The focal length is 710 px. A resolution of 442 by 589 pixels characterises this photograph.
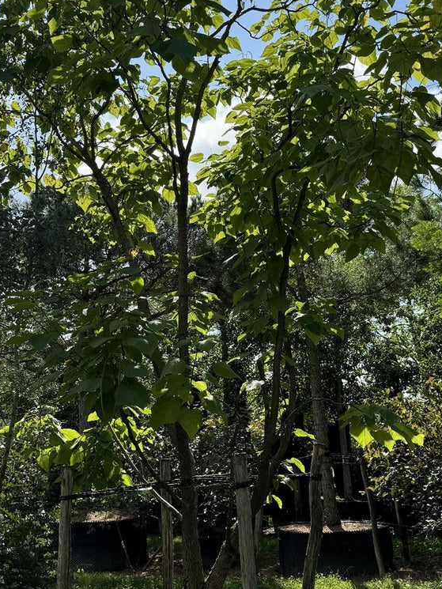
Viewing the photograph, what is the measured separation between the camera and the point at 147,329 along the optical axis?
2.33 m

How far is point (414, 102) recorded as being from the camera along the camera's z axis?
238 centimetres

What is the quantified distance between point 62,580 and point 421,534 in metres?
7.85

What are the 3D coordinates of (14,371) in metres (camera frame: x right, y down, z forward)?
(-1.28, 0.47, 4.41)

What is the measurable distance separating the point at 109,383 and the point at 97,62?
1.05 m

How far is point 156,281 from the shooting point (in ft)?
11.9

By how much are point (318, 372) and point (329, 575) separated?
2107 mm

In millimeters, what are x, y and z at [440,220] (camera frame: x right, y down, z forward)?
(1722, -588, 5622)

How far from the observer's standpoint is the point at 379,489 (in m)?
7.78

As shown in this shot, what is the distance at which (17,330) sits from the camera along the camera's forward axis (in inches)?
109

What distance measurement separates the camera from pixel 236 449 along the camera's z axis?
614cm

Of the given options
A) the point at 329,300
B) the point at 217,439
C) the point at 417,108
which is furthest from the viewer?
the point at 217,439

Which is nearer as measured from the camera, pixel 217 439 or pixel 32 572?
pixel 32 572

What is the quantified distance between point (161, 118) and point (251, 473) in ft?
15.0

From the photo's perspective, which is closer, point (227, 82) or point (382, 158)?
point (382, 158)

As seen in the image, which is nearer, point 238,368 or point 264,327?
point 264,327

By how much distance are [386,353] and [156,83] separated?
7.64m

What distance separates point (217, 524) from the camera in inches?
336

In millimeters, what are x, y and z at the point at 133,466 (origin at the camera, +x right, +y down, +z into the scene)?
(-452, 876, 3705)

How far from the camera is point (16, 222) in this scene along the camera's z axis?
3900mm

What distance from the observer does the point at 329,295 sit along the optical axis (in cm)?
851

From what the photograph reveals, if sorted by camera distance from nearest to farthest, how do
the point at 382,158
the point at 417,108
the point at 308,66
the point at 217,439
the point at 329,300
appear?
the point at 382,158 → the point at 417,108 → the point at 308,66 → the point at 329,300 → the point at 217,439

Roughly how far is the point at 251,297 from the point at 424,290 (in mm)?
5022
